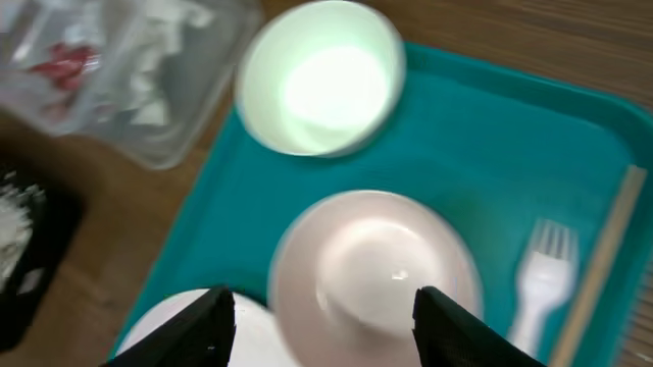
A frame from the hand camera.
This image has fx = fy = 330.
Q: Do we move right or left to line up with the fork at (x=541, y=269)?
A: right
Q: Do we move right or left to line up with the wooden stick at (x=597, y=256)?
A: right
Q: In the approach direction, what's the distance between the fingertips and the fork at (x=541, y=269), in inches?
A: 3.7 in
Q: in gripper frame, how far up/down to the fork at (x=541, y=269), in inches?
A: down by 2.5 in
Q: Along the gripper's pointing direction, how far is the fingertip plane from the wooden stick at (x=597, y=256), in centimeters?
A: 9.2 cm
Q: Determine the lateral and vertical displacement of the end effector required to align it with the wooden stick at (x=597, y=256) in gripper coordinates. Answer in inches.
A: right by 6.5 in / down by 2.1 in
